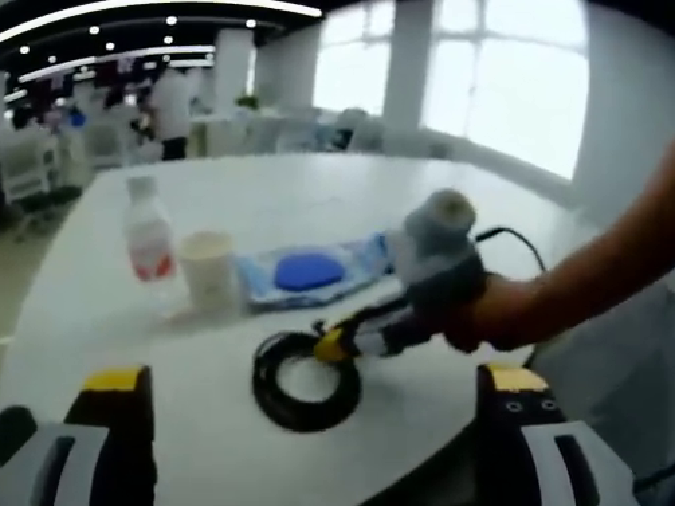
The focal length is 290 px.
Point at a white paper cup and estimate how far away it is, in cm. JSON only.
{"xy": [205, 254], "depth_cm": 30.1}
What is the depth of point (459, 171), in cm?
151.7
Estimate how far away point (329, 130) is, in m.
2.894
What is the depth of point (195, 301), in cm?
32.5
